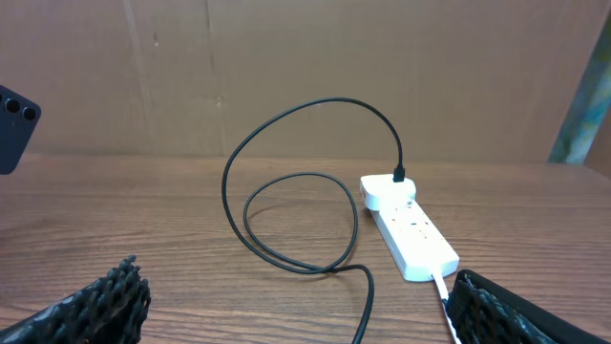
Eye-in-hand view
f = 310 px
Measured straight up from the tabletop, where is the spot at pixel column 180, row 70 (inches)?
around 6.7 inches

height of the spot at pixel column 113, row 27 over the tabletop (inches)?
around 9.5 inches

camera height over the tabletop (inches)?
around 10.0 inches

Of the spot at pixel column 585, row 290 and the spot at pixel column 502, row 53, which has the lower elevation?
the spot at pixel column 585, row 290

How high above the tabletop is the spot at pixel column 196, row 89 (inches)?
around 5.3 inches

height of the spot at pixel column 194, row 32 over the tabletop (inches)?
around 9.2 inches

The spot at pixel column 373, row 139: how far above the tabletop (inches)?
around 1.6 inches

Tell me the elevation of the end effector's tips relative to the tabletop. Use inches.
around 7.2 inches

